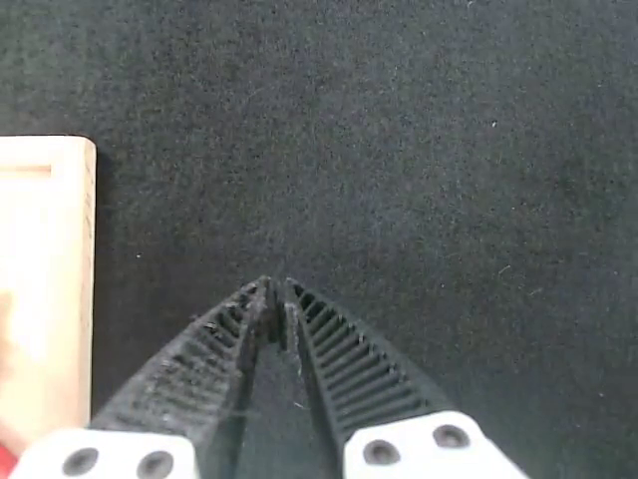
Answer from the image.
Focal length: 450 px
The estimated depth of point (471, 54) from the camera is 167 mm.
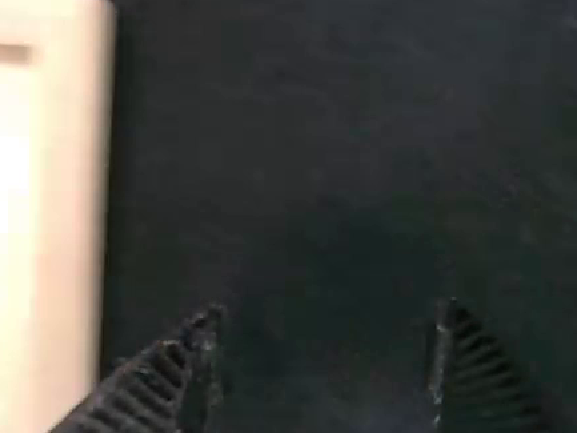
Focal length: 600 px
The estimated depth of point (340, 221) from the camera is 126 mm.
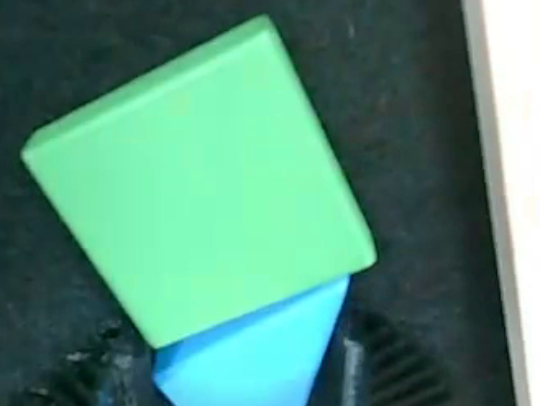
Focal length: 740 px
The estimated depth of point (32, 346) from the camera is 116 mm.
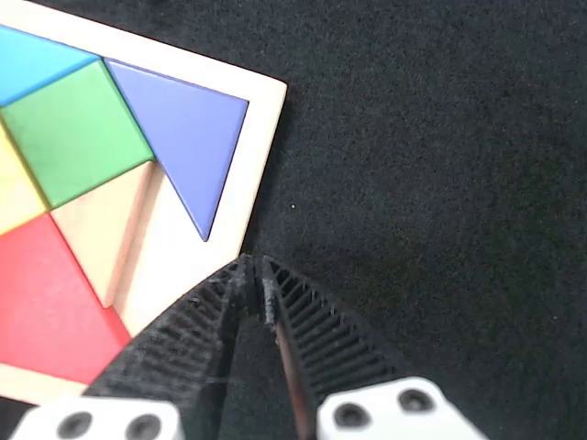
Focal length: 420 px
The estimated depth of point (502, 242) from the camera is 151 mm.
